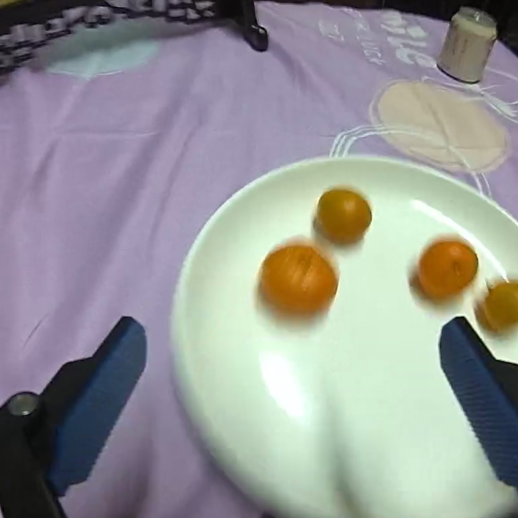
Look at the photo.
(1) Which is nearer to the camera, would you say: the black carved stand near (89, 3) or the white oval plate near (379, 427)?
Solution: the white oval plate
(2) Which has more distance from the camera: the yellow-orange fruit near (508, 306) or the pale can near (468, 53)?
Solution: the pale can
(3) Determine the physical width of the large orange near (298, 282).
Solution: 4.5 centimetres
